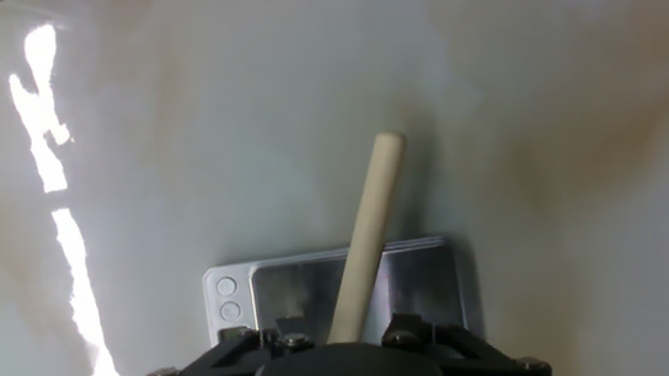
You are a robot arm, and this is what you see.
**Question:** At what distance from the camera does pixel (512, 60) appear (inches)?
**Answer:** 10.6in

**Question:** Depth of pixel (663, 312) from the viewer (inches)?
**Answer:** 10.8in

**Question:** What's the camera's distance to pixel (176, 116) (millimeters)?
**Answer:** 283mm

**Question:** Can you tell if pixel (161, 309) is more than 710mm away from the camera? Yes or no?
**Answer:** no

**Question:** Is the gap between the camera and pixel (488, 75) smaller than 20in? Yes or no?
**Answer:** yes

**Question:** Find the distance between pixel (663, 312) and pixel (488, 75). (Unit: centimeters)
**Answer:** 14.7cm

